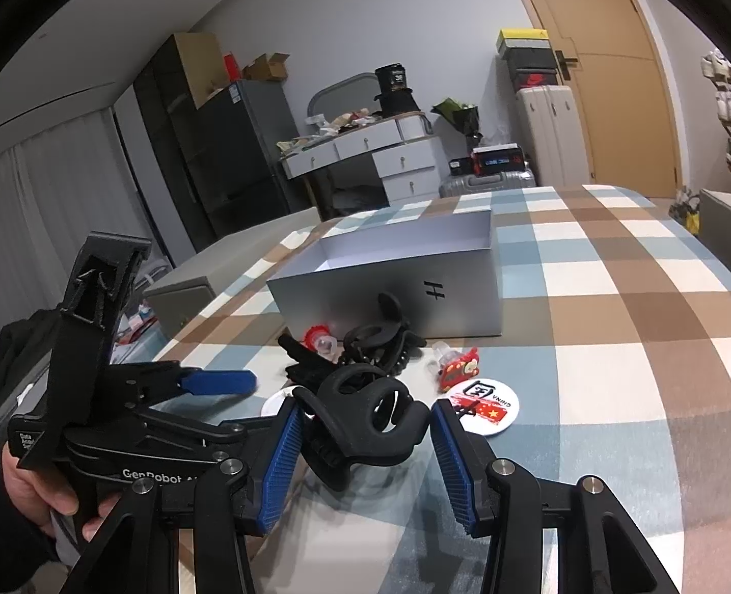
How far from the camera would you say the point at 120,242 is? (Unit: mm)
96 mm
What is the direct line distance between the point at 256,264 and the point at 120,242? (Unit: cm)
48.9 cm
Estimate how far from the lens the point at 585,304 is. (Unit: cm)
19.5 cm
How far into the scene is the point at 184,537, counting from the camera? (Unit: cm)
11.7 cm
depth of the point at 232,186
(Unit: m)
2.114 m
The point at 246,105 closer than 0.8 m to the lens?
no
